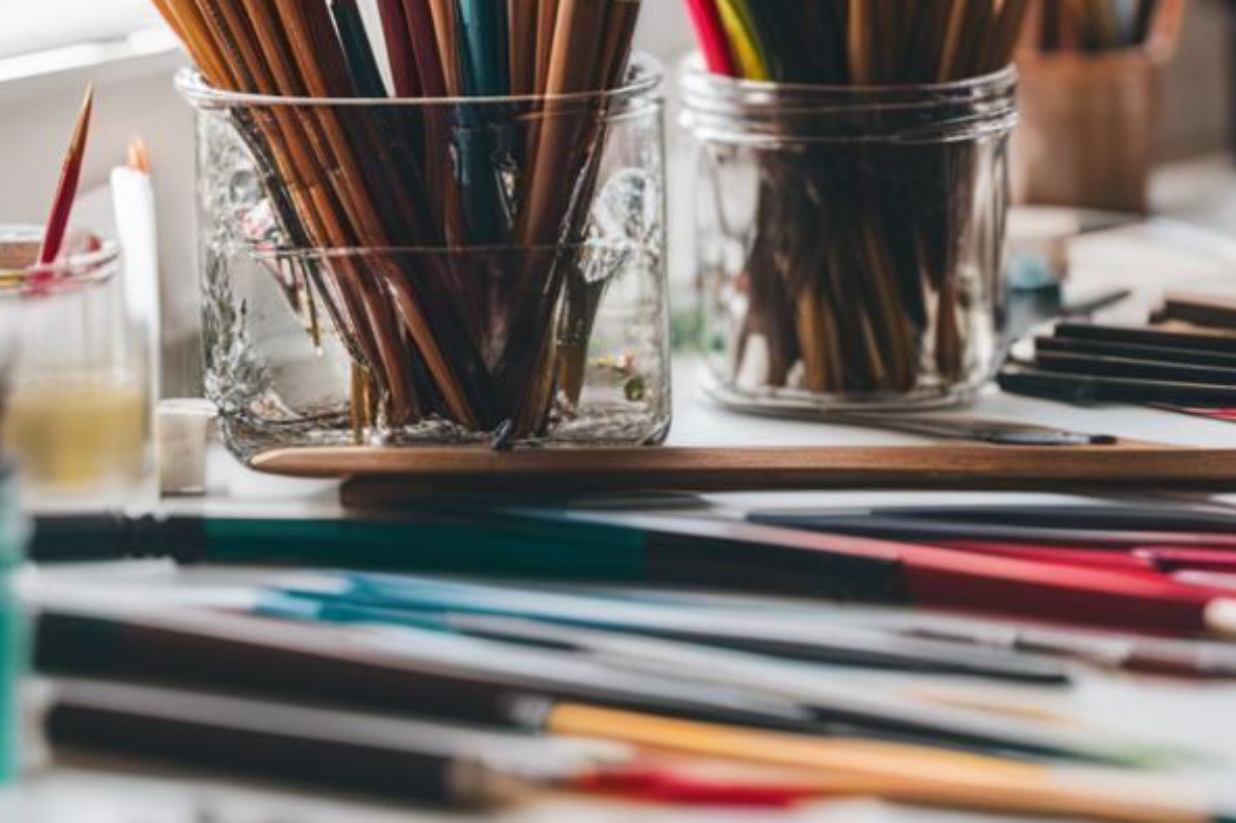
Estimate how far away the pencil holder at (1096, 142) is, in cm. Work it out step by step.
Edges: (1090, 52), (1090, 211)
Actual size across the view: about 9.1 cm
Apparent size = 211 - 52 = 159 px
Focal length: about 2580 px
Depth = focal length * actual size / apparent size = 2580 * 9.1 / 159 = 147.7 cm
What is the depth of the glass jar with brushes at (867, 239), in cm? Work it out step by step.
Edges: (690, 211), (1011, 211)
Actual size across the view: about 13.3 cm
Apparent size = 1011 - 690 = 321 px
Depth = focal length * actual size / apparent size = 2580 * 13.3 / 321 = 106.9 cm
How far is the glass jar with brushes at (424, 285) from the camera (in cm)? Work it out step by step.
Edges: (196, 261), (668, 261)
Actual size across the view: about 17.7 cm
Apparent size = 668 - 196 = 472 px
Depth = focal length * actual size / apparent size = 2580 * 17.7 / 472 = 96.8 cm
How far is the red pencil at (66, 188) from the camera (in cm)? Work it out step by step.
Edges: (94, 90), (45, 267)
Actual size across the view: about 6.6 cm
Apparent size = sqrt((94 - 45)^2 + (267 - 90)^2) = 184 px
Depth = focal length * actual size / apparent size = 2580 * 6.6 / 184 = 92.5 cm
